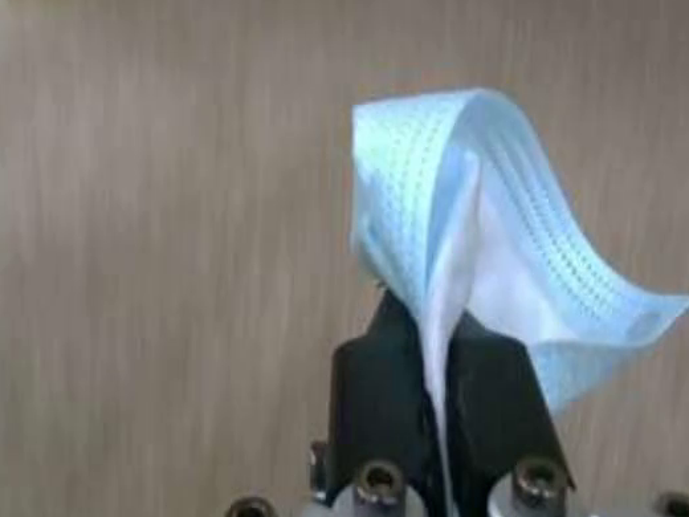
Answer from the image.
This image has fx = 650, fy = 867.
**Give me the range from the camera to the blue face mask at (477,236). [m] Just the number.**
0.131

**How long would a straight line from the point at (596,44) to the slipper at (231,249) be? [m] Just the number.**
Not in this picture

